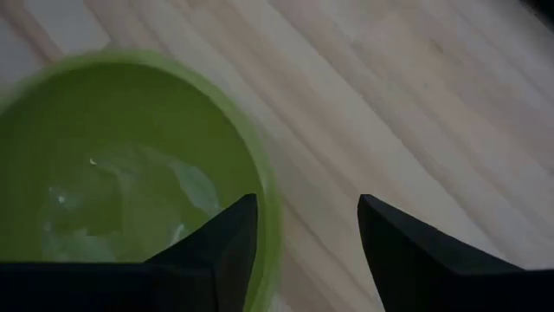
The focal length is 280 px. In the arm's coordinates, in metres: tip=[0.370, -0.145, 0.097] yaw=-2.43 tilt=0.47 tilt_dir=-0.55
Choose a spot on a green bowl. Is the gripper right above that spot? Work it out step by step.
Green bowl: pixel (125, 107)
Spot straight below the gripper: (314, 194)
Offset right in the picture ≈ -0.117 m
Offset up in the picture ≈ 0.056 m
Picture right, in the arm's axes = (cos(yaw), sin(yaw)) = (cos(-2.43), sin(-2.43)) = (-0.757, -0.653)
Picture up, in the arm's axes = (-sin(yaw), cos(yaw)) = (0.653, -0.757)
Move = offset right × picture right + offset up × picture up = -0.117 × (-0.757, -0.653) + 0.056 × (0.653, -0.757) = (0.125, 0.034) m
Goal = tip + move = (0.370, -0.145) + (0.125, 0.034) = (0.495, -0.111) m
Distance to move = √(0.125² + 0.034²) = 0.130 m
Lined up (within 0.02 m)? 0.130 ≥ 0.02, so no
